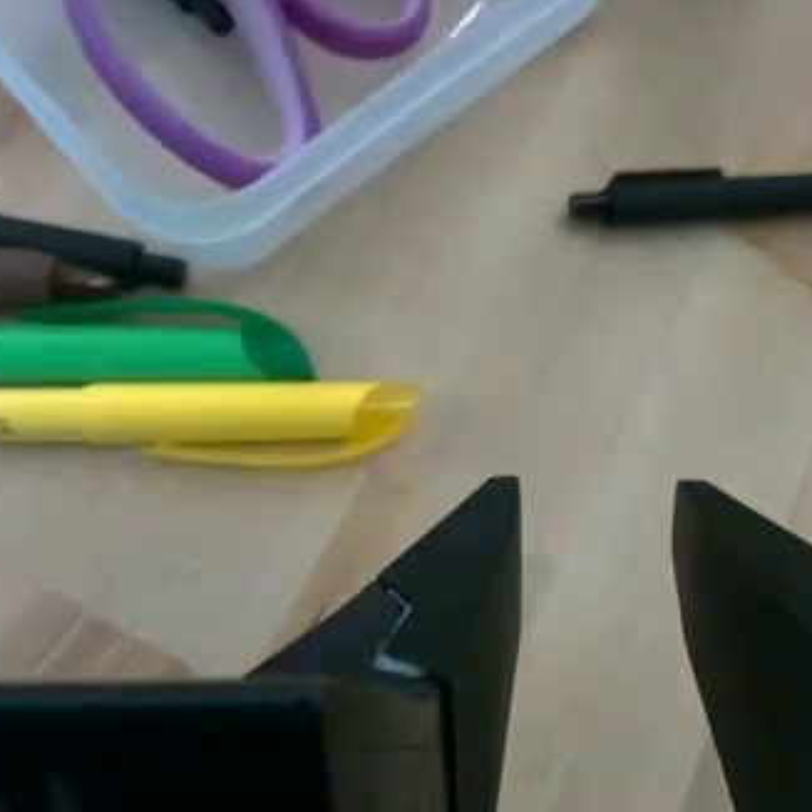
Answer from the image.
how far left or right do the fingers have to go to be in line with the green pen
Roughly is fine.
left 4 inches
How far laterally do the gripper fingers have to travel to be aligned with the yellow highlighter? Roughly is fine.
left 4 inches
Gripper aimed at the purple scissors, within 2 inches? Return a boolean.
false
